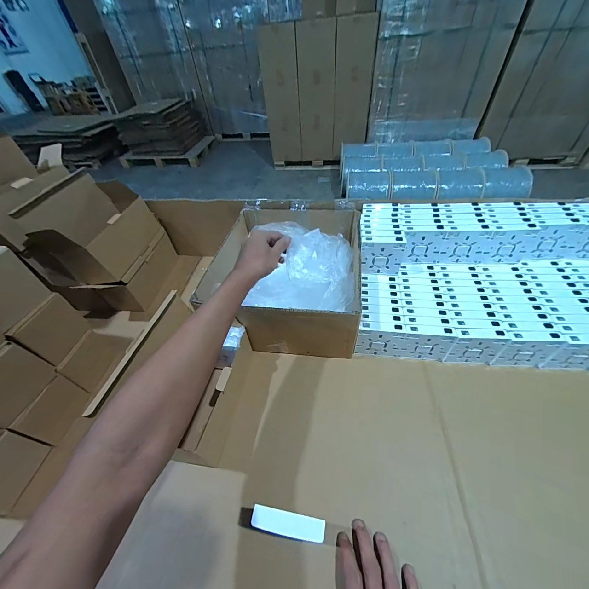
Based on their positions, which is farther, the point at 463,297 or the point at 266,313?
the point at 463,297

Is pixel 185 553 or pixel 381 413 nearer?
pixel 185 553

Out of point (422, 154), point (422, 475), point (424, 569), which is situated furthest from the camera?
point (422, 154)

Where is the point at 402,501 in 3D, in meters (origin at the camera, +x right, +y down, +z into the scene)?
(0.158, 0.303, 0.376)

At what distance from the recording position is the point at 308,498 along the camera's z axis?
0.381 metres

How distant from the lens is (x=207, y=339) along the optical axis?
30.9cm

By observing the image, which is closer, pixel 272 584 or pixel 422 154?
pixel 272 584

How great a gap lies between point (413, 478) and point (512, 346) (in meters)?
0.285

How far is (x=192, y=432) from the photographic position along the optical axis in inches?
17.52

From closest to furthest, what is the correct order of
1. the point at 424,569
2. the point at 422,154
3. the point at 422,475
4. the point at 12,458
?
the point at 424,569, the point at 422,475, the point at 12,458, the point at 422,154

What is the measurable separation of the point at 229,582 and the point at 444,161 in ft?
9.208

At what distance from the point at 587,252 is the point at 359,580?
72.7 cm

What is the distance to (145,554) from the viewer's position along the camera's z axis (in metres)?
0.345

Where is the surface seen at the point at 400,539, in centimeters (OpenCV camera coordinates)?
(14.2, 32.8, 34.6)

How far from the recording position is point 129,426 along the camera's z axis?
0.227 m

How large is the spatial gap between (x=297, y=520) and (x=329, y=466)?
12.7 cm

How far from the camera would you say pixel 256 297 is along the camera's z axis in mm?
543

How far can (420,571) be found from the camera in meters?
0.322

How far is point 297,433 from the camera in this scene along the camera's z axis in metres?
0.438

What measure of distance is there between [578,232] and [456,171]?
1.857m

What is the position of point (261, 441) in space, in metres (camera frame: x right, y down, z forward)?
(-0.056, 0.247, 0.435)

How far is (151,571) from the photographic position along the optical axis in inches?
13.12

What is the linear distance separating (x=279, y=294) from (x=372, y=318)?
0.654ft
